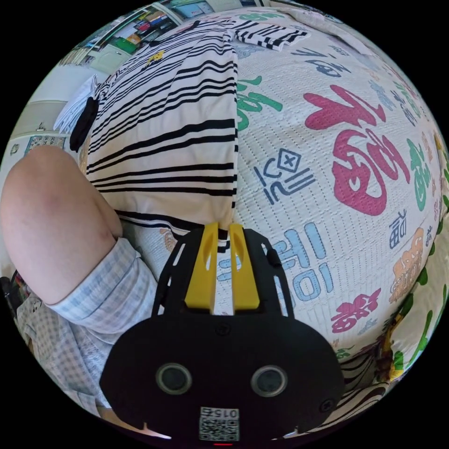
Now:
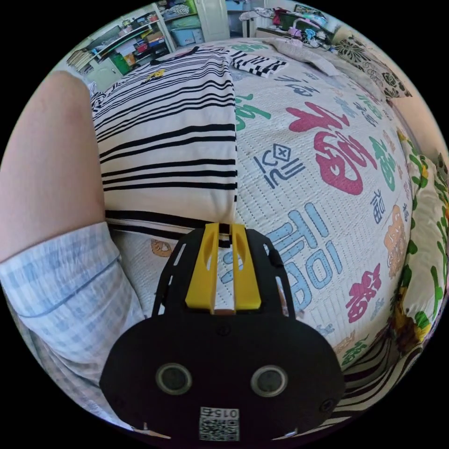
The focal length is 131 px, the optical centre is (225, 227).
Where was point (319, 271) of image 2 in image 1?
[306, 287]
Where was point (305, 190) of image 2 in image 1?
[309, 208]
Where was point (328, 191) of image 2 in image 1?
[338, 210]
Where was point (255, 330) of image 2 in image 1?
on the gripper
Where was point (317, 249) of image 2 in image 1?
[309, 269]
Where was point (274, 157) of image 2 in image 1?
[278, 167]
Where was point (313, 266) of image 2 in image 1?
[301, 282]
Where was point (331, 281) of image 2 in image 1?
[318, 297]
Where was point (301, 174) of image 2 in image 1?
[308, 189]
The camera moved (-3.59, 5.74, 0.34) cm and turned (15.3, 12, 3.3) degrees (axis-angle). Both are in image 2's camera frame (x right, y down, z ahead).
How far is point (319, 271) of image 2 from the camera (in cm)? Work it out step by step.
Match in image 1: (306, 287)
Lens distortion: too large to triangulate
Depth: about 13.9 cm
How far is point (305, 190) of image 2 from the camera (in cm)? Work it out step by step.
Match in image 1: (309, 208)
Lens distortion: too large to triangulate
Depth: about 14.3 cm
